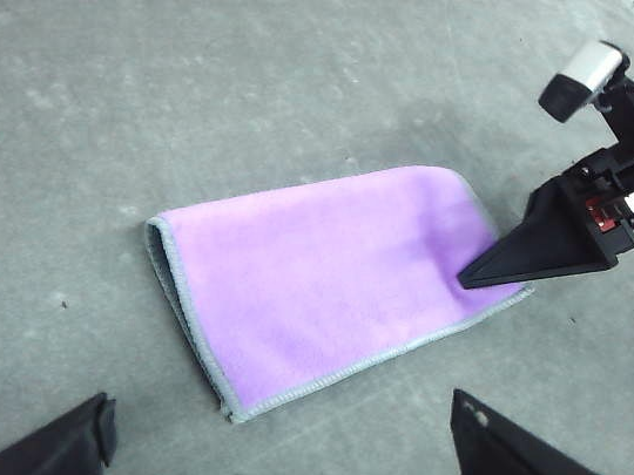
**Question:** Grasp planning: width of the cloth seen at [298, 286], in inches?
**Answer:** 4.8 in

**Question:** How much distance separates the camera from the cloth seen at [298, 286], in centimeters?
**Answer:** Depth: 31.7 cm.

